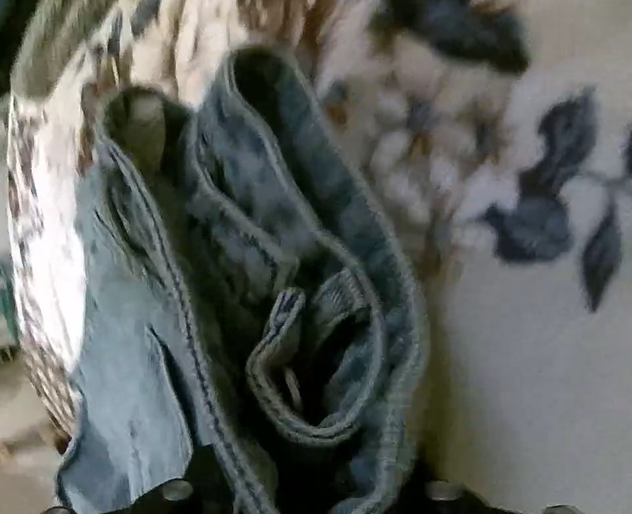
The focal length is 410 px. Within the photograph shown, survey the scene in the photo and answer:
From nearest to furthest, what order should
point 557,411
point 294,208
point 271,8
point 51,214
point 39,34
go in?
1. point 557,411
2. point 294,208
3. point 271,8
4. point 39,34
5. point 51,214

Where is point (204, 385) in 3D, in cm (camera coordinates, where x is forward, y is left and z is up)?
(10.1, 3.0, -3.4)

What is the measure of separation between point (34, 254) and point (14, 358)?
151.1 centimetres

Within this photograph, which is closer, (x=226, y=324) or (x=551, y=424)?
(x=551, y=424)

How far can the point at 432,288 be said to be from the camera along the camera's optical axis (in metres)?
0.114

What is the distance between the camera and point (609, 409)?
80mm

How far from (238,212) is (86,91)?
25.3 centimetres

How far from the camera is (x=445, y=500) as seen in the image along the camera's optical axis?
0.072m

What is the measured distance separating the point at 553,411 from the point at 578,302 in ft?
0.100

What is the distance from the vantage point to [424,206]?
0.376ft

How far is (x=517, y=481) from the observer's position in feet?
0.314

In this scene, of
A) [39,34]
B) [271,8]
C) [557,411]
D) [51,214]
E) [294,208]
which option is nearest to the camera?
[557,411]

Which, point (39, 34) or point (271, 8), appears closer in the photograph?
point (271, 8)

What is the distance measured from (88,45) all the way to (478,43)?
1.044 ft

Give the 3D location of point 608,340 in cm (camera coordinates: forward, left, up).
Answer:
(8.1, -7.4, -1.8)

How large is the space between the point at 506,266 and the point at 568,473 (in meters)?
0.062

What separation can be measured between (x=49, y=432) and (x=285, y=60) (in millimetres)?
2148

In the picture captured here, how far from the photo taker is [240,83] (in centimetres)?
13.4

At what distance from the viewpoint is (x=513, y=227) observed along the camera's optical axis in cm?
9.8

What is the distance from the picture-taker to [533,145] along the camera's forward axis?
3.61 inches

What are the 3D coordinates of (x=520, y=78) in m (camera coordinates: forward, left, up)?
(0.091, -0.054, 0.049)

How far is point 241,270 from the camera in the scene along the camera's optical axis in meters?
0.129

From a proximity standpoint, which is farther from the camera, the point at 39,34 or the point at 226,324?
the point at 39,34
